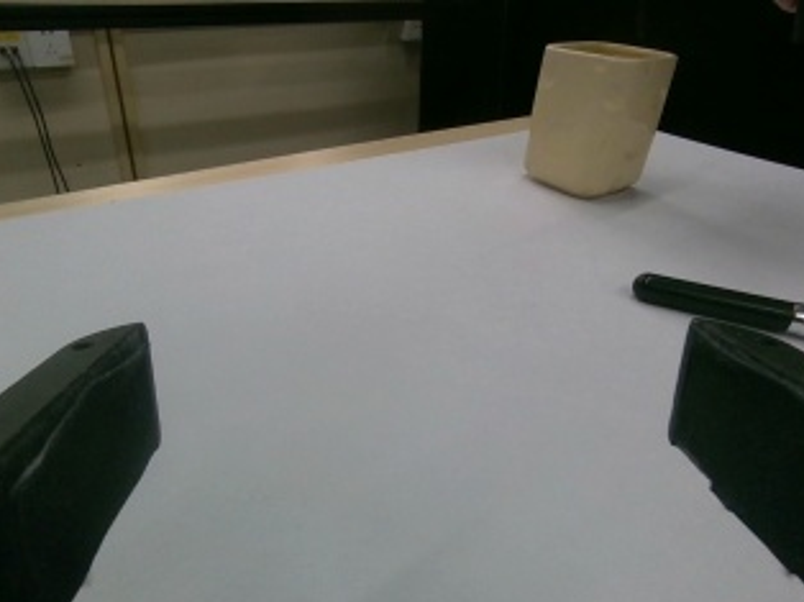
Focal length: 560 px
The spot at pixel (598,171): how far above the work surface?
It's 0.026 m up.
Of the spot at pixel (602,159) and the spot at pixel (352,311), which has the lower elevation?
The spot at pixel (352,311) is lower.
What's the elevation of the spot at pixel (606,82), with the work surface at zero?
Its height is 0.093 m.
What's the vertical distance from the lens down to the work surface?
It's 0.165 m up.
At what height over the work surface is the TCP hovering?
I'd estimate 0.098 m.
